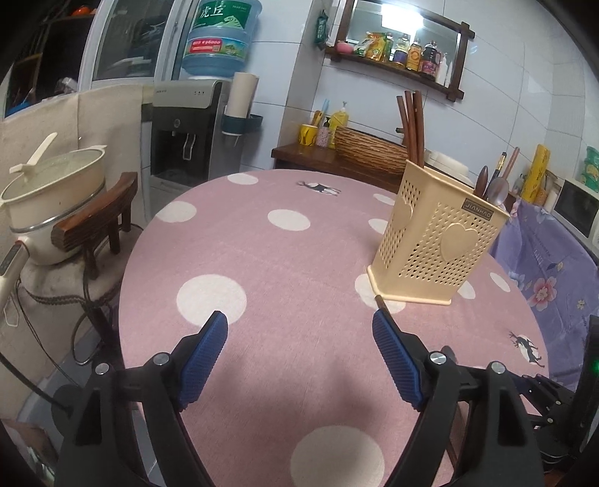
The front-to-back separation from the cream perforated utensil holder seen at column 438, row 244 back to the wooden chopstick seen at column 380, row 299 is four centimetres.
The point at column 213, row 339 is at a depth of nine centimetres.
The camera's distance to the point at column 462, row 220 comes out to twenty centimetres.
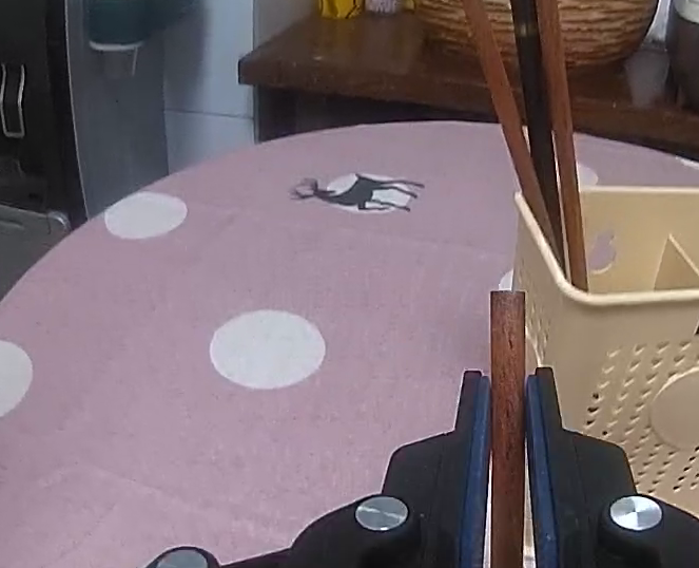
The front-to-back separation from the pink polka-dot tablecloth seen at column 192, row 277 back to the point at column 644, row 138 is thirty-four centimetres.
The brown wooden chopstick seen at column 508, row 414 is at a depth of eleven centimetres.
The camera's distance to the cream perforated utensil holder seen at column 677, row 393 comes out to twenty centimetres.
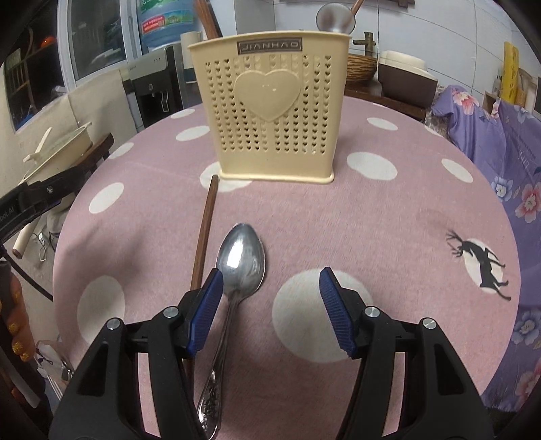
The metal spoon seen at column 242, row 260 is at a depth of fourteen centimetres.
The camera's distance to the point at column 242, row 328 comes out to twelve centimetres.
